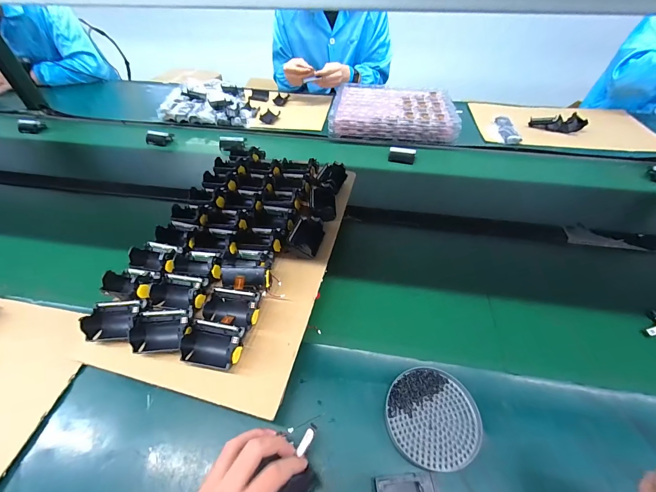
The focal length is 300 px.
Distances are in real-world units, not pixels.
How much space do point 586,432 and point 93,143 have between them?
1.298m

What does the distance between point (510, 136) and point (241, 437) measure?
957 mm

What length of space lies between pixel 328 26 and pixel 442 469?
1.284 m

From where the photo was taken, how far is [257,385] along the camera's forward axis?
37.2 cm

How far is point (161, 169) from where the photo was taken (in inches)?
52.15

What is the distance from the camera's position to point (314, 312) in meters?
0.499

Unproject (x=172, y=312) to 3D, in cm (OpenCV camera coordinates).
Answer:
(-21.0, 9.0, 40.5)

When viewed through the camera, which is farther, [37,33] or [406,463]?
[37,33]

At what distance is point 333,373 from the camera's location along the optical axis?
42.5 centimetres

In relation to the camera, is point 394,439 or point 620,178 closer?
point 394,439

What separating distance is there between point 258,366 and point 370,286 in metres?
0.236

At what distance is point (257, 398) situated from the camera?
0.361 m

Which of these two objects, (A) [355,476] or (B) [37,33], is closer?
(A) [355,476]

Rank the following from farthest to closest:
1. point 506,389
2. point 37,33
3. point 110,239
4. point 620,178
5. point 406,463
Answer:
point 37,33, point 110,239, point 620,178, point 506,389, point 406,463

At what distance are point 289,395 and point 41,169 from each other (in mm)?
1515

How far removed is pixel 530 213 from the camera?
2.332 ft

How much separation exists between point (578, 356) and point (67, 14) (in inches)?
69.15

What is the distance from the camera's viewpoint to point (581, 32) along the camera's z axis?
3.912 feet

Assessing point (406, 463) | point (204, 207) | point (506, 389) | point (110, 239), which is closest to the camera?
point (406, 463)

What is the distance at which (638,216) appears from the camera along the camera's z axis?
0.930m

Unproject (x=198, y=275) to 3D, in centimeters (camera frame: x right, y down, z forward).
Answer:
(-19.3, 4.5, 44.8)

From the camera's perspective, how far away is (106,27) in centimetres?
176.8

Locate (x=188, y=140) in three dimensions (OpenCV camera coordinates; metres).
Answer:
(-0.439, -0.332, 0.942)
